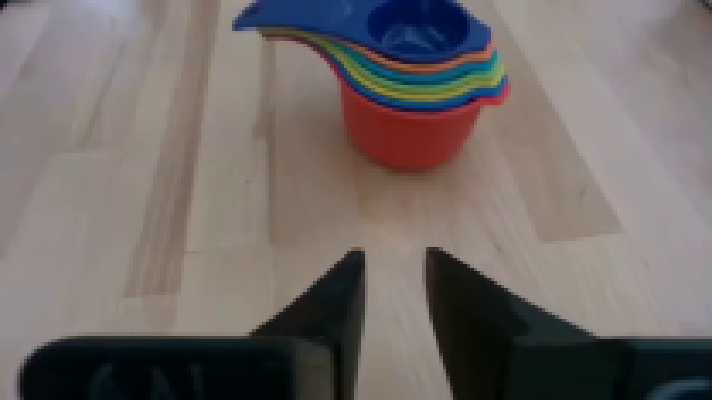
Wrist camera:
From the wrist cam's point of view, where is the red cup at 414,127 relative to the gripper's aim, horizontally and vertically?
right: 1.6 centimeters and up: 2.9 centimeters
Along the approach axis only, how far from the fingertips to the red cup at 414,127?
7.8 centimeters
